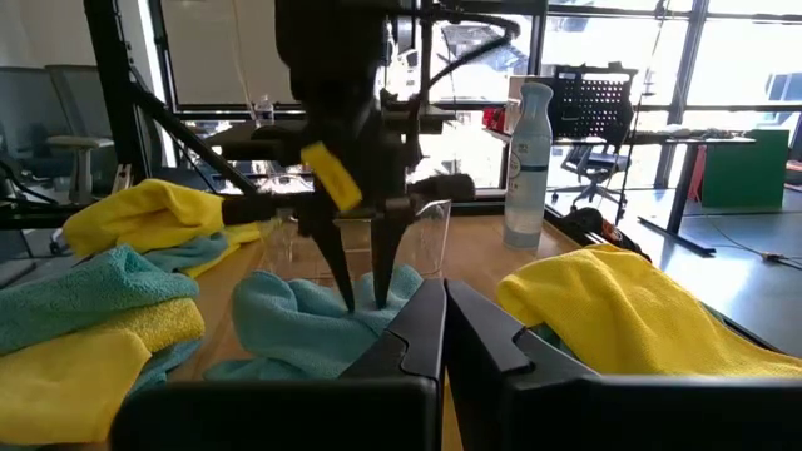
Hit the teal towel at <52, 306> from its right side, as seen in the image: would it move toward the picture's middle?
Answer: no
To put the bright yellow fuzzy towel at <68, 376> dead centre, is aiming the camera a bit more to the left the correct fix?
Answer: yes
